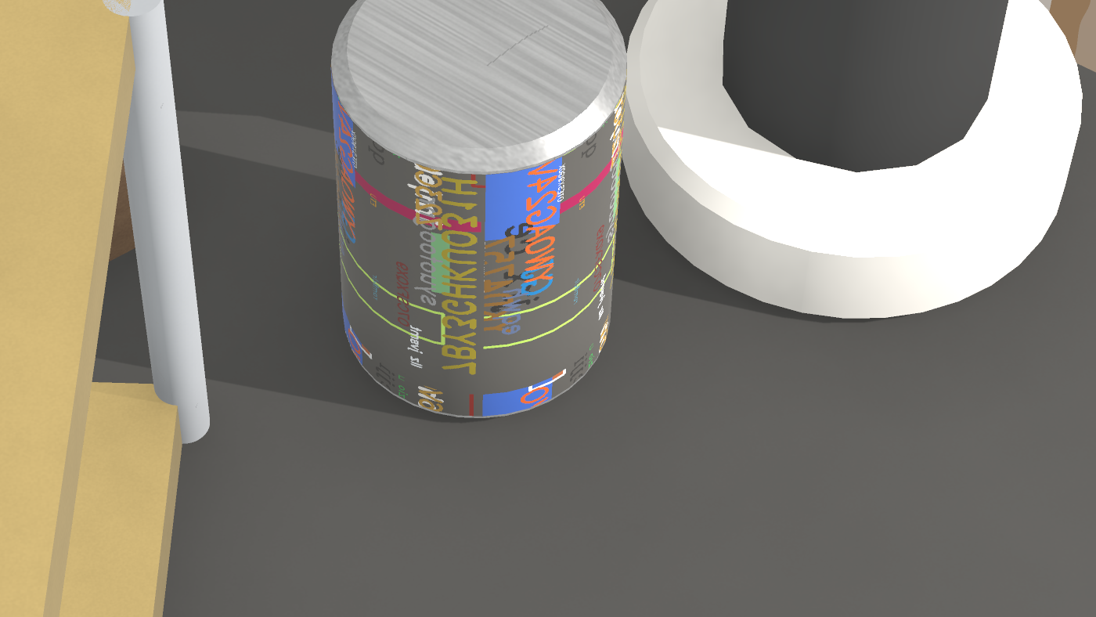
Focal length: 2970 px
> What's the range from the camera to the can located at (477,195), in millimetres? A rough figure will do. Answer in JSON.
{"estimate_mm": 726}
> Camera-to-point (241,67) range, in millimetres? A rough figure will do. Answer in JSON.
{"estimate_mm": 881}
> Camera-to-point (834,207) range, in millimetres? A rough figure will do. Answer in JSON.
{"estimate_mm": 808}
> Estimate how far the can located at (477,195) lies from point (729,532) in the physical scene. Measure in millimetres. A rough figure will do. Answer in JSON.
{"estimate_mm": 123}
